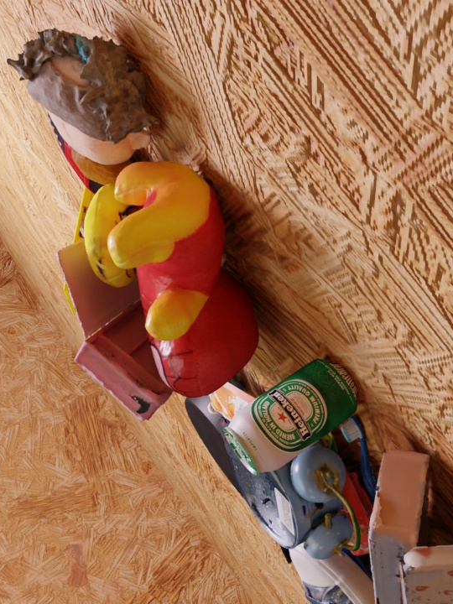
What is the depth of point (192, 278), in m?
0.602
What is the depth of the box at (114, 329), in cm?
78.0
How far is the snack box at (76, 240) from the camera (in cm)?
97.0
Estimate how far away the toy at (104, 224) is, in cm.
69.4
